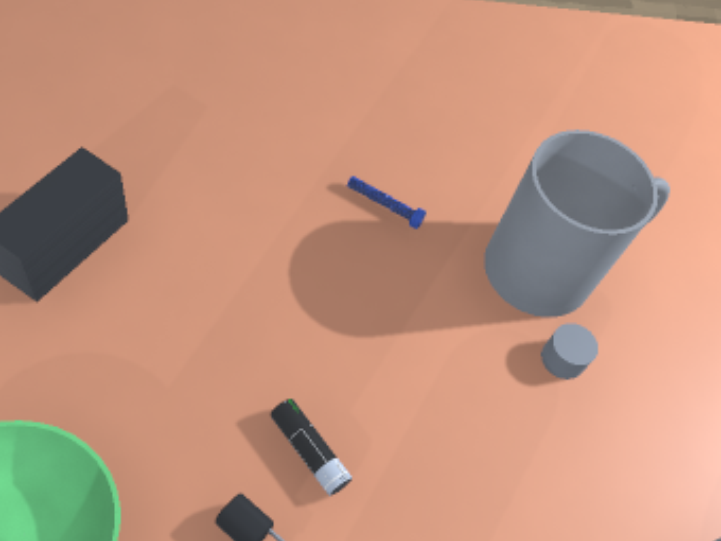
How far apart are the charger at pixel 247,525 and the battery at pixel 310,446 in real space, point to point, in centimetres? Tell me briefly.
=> Best guess: 6 cm.
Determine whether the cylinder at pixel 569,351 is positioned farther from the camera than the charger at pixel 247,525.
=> yes
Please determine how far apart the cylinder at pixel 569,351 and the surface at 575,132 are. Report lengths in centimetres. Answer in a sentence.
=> I get 15 cm.
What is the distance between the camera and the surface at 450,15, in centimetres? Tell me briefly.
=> Maybe 75 cm.
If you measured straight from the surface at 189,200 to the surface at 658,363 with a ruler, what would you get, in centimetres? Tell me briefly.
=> approx 37 cm
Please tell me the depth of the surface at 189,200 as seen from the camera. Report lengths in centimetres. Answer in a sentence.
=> I'd say 59 cm.
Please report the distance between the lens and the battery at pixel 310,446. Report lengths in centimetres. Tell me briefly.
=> 47 cm.
